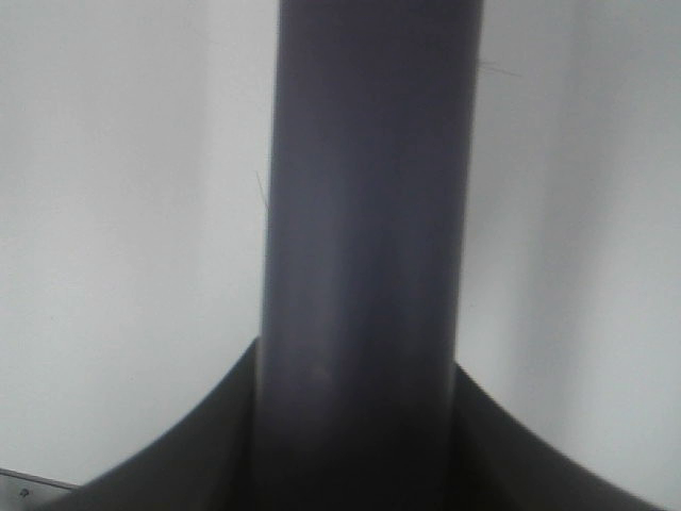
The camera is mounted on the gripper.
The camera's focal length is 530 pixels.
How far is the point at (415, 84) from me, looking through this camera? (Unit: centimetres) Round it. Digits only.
7
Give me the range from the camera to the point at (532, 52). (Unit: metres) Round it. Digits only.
0.24
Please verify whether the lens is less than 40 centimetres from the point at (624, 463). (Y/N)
Y
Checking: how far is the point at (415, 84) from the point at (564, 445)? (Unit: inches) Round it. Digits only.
11
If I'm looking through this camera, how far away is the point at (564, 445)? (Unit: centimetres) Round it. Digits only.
28
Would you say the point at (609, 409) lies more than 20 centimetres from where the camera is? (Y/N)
Y
